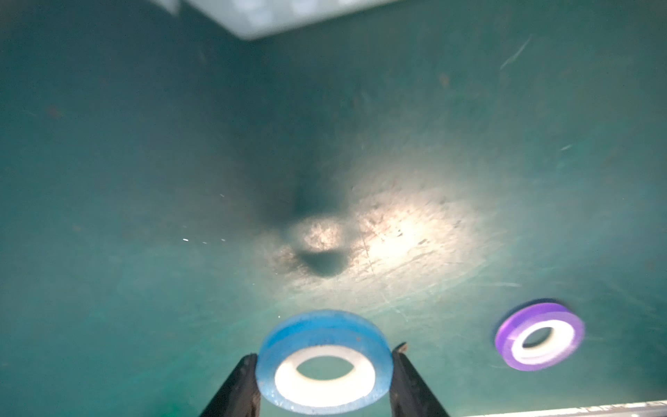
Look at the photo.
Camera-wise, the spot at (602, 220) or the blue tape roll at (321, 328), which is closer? The blue tape roll at (321, 328), it seems.
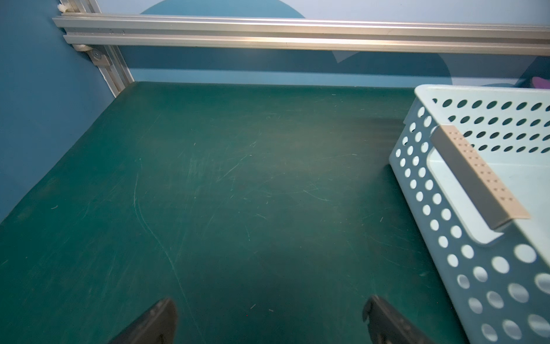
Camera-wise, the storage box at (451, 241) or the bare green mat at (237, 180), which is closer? The storage box, it seems.
